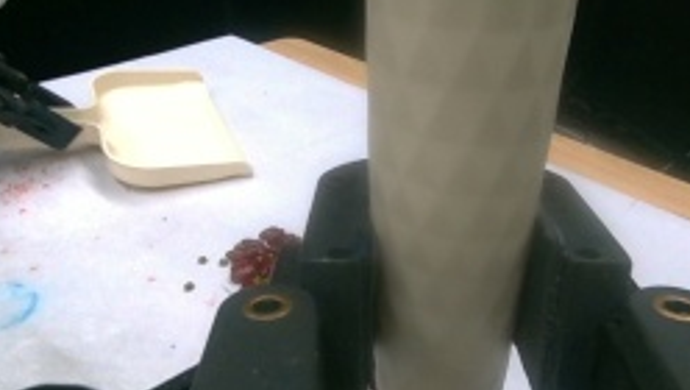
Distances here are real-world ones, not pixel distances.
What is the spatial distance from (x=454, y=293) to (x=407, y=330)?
11mm

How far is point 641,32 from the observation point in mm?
1698

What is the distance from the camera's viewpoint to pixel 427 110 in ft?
0.236

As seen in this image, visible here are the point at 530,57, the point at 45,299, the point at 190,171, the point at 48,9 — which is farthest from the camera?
the point at 48,9

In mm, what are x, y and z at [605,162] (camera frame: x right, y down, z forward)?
(240, -30, 540)

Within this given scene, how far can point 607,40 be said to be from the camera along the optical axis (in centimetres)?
181.9

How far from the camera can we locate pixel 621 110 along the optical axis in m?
1.829

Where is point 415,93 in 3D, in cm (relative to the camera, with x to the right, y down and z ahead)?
(0.9, -1.2, 7.2)

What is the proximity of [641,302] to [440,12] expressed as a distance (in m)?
0.042

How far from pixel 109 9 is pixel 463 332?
4.383ft

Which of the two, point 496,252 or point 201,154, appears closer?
point 496,252

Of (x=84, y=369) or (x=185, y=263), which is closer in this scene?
(x=84, y=369)

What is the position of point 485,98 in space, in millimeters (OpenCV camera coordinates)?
(16, -11, 70)

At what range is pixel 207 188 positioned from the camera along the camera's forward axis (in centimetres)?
45.9

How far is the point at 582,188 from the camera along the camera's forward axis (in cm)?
47.3

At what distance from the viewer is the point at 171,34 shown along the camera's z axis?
138.9 centimetres

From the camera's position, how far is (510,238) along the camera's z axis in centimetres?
8.2

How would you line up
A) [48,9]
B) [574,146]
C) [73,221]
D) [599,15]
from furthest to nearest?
[599,15], [48,9], [574,146], [73,221]

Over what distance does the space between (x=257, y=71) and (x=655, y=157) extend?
1.488 meters

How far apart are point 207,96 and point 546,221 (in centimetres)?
53.9

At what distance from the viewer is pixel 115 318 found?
34.3 centimetres

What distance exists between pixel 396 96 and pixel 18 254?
0.380 m

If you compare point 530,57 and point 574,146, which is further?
point 574,146
